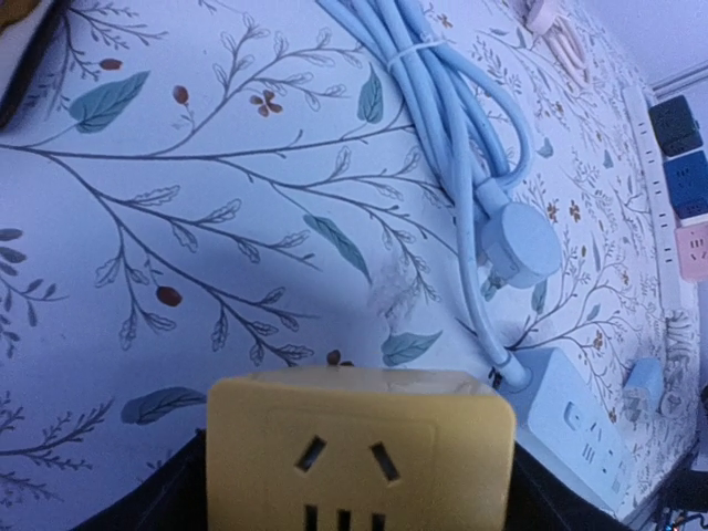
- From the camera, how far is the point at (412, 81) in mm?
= 154
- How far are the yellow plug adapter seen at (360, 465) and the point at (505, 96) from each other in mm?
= 155
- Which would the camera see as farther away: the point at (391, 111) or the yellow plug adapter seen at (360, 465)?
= point at (391, 111)
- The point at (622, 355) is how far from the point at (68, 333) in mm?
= 357
